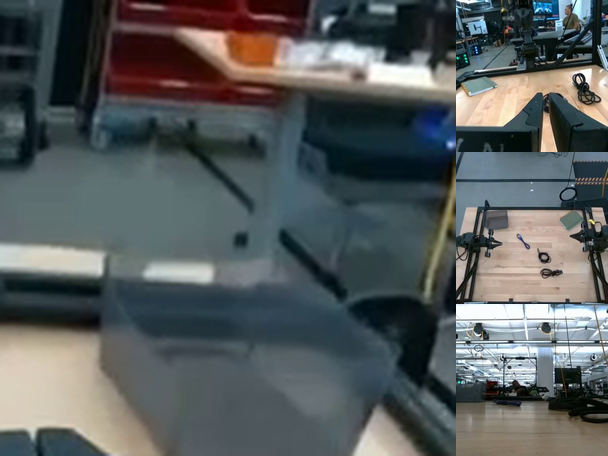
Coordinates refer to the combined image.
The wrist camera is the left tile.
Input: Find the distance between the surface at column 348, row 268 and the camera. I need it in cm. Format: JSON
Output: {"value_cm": 343.9}
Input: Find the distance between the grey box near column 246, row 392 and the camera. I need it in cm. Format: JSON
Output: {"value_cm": 60.7}
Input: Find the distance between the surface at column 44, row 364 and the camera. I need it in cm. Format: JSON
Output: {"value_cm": 71.1}
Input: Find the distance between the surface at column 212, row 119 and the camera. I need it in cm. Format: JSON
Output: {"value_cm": 455.4}
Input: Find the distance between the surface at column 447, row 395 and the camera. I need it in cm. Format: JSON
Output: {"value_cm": 274.1}
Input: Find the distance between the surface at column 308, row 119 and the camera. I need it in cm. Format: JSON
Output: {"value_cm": 325.5}
